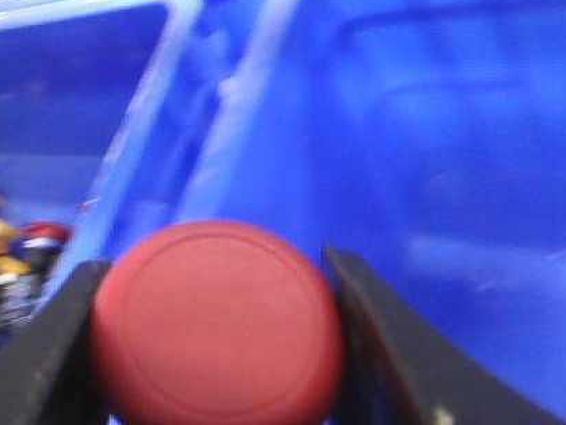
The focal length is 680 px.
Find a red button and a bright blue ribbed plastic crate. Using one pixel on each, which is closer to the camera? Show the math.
Red button: at (218, 350), depth ≈ 9.3 cm
Bright blue ribbed plastic crate: at (434, 114), depth ≈ 34.0 cm
Depths: 9.3 < 34.0
Answer: red button
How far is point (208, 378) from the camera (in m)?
0.09
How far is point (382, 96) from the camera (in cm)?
33.3
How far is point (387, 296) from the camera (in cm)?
9.6
